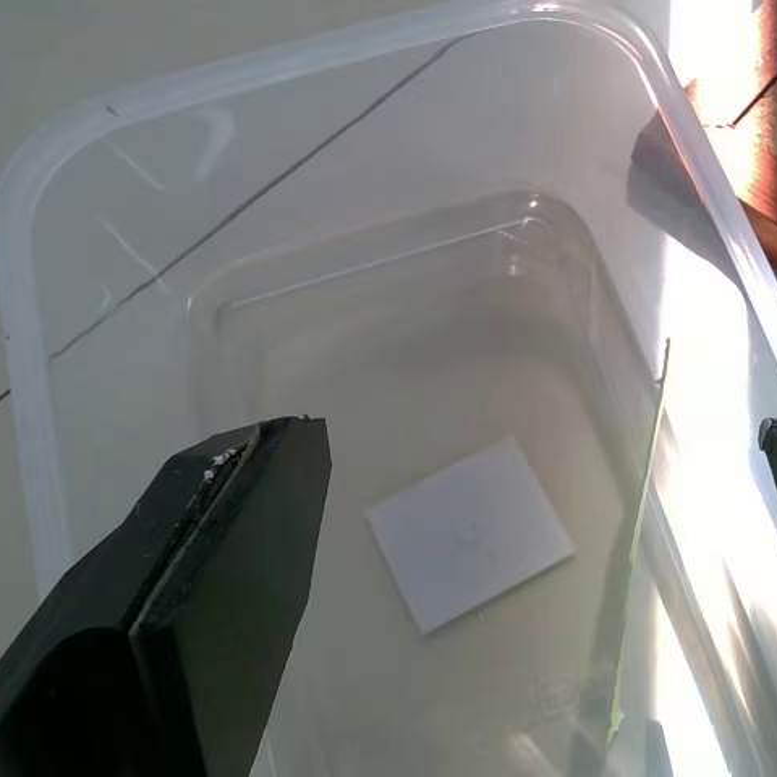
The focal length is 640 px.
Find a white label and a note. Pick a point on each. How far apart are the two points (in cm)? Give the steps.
White label: at (468, 534), depth ~ 15.8 cm
Note: at (640, 513), depth ~ 16.0 cm
Offset across the image ~ 4.3 cm
Depth offset = 16.0 - 15.8 = 0.2 cm
Distance = sqrt(offset across the image**2 + depth offset**2) = sqrt(4.3**2 + 0.2**2) = 4.3 cm
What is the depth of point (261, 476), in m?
0.07
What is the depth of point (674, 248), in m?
0.18
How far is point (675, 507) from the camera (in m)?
0.16
